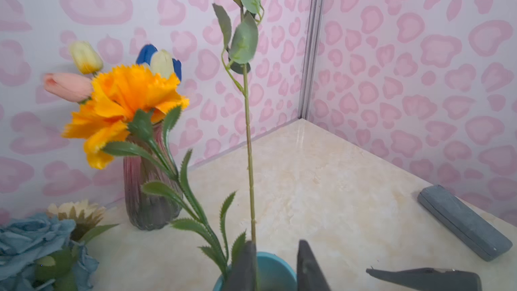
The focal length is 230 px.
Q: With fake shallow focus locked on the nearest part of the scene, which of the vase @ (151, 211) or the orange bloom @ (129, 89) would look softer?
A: the vase
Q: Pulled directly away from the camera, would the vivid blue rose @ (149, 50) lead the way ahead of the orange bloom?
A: yes
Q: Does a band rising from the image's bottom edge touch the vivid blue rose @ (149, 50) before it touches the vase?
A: no
